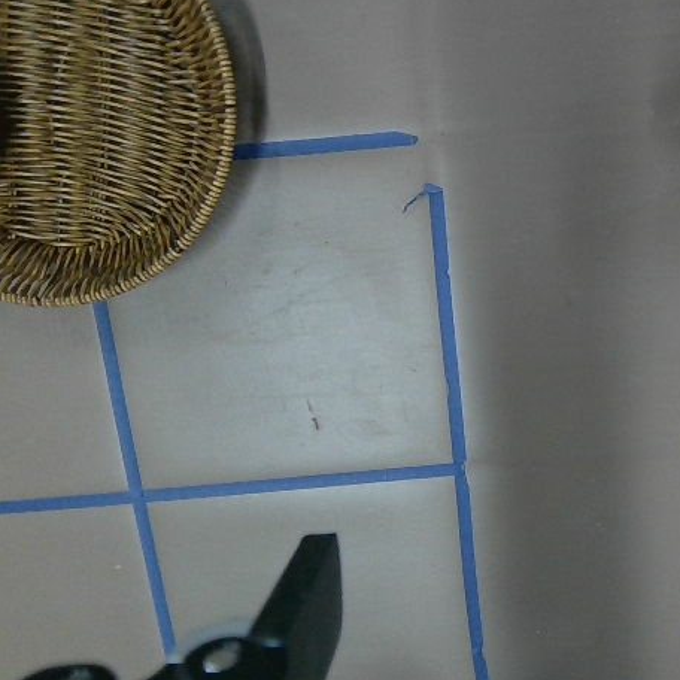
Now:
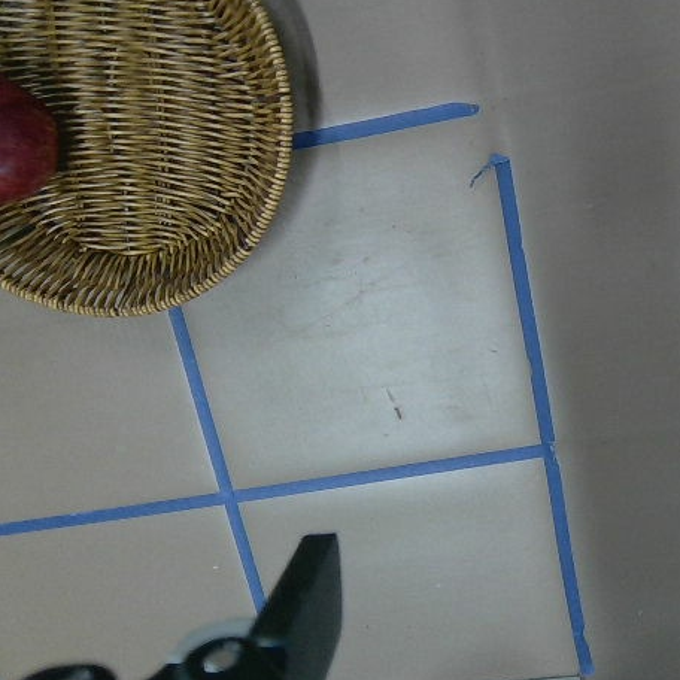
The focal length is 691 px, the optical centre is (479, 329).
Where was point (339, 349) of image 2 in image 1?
[263, 357]
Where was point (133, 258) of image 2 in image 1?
[62, 250]
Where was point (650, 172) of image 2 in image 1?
[573, 214]
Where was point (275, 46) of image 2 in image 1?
[225, 60]
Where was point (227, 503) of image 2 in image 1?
[135, 502]
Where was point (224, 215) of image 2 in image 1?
[159, 216]
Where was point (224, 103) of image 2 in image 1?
[170, 108]
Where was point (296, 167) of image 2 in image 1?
[235, 177]
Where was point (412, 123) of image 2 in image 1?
[353, 146]
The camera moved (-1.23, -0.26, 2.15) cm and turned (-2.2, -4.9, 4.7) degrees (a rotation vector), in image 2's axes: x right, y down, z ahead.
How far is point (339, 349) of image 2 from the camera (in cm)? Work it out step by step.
Same point in image 1: (263, 357)
Lens distortion: small
With the camera's turn undone = (263, 357) rotated by (2.2, 4.9, -4.7) degrees = (328, 345)
Shift in x = 328 − 339 = -11 px
Pixels from centre = 328 − 479 = -151 px
Depth = (focal length × move right − pixels from centre × move ahead) ÷ shift = (691 × (-1.23) − (-151) × 2.15) ÷ (-11) = (-849.93 − (-324.65)) ÷ (-11) = -525.28 ÷ (-11) = 47.8 cm
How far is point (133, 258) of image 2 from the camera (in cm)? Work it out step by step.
Same point in image 1: (62, 250)
Lens distortion: small
With the camera's turn undone = (62, 250) rotated by (2.2, 4.9, -4.7) degrees = (131, 258)
Shift in x = 131 − 133 = -2 px, too small to triangulate
Depth ≈ 45.3 cm
